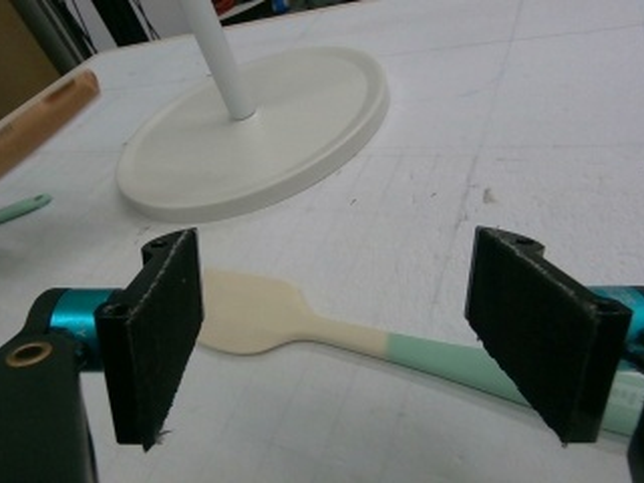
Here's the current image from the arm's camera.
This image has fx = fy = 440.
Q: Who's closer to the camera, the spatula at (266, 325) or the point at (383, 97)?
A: The spatula at (266, 325).
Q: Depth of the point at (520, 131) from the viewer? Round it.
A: Roughly 24cm.
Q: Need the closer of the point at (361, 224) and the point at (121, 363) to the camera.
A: The point at (121, 363).
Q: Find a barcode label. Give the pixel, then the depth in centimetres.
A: Not in view.
